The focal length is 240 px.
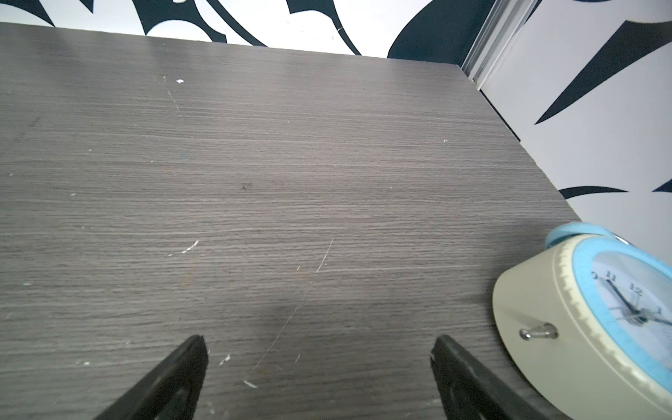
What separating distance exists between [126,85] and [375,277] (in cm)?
32.4

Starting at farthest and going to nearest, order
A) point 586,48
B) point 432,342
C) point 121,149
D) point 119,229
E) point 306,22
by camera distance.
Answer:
point 306,22, point 586,48, point 121,149, point 119,229, point 432,342

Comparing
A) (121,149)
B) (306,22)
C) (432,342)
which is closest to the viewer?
(432,342)

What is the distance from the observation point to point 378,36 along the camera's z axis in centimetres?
38.3

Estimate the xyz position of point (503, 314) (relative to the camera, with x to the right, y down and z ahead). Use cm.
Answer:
(11.0, 5.7, 14.2)

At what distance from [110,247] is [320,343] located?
0.149 meters

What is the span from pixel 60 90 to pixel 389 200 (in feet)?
1.159

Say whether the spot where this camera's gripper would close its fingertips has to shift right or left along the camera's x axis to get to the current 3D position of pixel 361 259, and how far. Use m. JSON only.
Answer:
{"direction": "right", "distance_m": 0.030}

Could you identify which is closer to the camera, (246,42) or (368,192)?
(368,192)

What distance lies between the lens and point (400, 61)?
369 millimetres

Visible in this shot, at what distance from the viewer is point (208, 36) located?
0.368 m

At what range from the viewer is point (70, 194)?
0.177m

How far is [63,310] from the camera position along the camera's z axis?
0.437 feet

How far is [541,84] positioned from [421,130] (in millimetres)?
204

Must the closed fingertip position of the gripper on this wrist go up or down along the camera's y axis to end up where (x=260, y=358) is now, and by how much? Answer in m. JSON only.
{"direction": "down", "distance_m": 0.025}

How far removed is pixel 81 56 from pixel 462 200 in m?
0.461

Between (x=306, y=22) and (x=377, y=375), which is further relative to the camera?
(x=306, y=22)

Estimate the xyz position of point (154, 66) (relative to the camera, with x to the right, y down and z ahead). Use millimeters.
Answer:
(-205, -169, 292)

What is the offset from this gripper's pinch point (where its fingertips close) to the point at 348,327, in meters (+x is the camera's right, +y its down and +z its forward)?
(0.017, 0.015, 0.049)

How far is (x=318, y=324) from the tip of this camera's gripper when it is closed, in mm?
50

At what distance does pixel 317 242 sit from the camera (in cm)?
17.4

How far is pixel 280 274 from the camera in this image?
157mm

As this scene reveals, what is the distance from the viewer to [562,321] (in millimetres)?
112

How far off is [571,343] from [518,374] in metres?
0.043

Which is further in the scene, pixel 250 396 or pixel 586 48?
pixel 586 48

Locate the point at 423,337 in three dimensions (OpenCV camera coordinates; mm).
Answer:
(63, 72, 144)

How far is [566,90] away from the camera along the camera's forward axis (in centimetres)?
29.1
